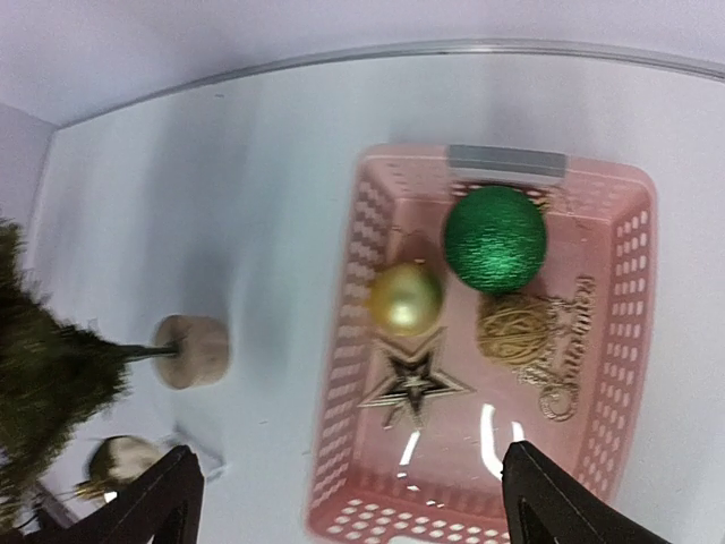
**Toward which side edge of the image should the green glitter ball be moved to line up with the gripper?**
Left.

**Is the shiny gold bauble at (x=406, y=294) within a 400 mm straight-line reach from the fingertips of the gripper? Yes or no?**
Yes.

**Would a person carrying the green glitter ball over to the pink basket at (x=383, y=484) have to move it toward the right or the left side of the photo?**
Left.

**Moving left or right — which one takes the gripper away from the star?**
Left.

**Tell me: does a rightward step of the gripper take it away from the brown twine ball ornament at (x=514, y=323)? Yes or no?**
No.

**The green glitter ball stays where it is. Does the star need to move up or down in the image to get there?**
Up.

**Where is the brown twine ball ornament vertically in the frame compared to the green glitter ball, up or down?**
Down.

